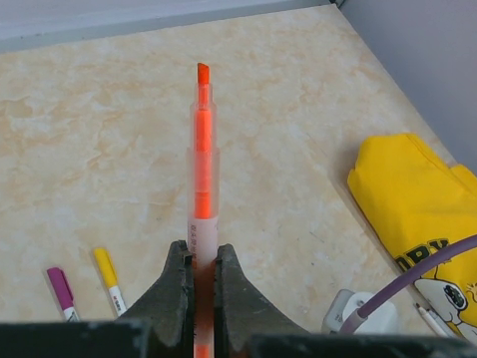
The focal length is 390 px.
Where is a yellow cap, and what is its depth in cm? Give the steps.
Location: (102, 255)
Edge pixels: (98, 248), (113, 285)
Apparent size = sqrt((113 - 98)^2 + (285 - 248)^2) = 40 px
Actual size: about 4.0 cm
Distance from the camera = focal length * actual size / apparent size = 390 * 4.0 / 40 = 39.0 cm
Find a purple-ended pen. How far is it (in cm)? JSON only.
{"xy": [57, 277], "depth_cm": 36.8}
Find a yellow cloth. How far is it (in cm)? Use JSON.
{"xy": [421, 203], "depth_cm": 53.3}
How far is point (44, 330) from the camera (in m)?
0.034
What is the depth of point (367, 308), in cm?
30.1
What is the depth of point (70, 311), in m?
0.359
